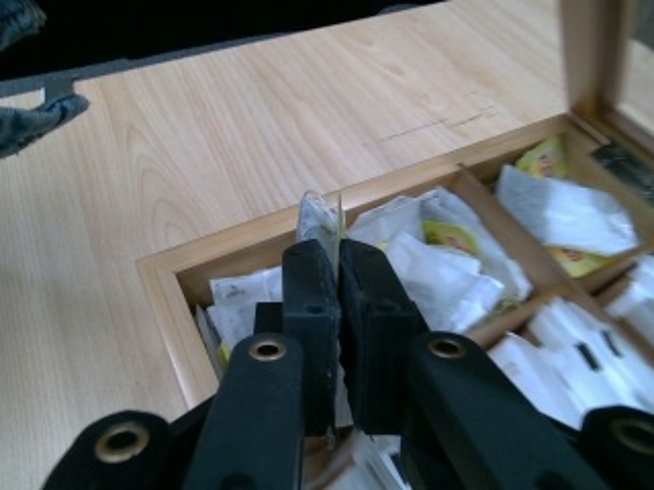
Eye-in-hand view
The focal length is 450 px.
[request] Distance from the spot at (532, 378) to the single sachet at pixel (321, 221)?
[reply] A string stretched from the single sachet at pixel (321, 221) to the spot at (532, 378) would measure 10.5 cm.
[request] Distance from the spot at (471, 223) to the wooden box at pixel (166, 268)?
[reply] A string stretched from the wooden box at pixel (166, 268) to the spot at (471, 223) would measure 12.7 cm.
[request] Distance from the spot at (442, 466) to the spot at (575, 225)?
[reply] A string stretched from the spot at (575, 225) to the spot at (442, 466) would measure 18.0 cm.
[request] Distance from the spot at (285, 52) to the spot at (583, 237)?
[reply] A string stretched from the spot at (583, 237) to the spot at (285, 52) would measure 28.4 cm.
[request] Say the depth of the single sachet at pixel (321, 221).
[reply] The single sachet at pixel (321, 221) appears at a camera distance of 11.2 cm.
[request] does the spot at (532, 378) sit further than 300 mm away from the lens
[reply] no
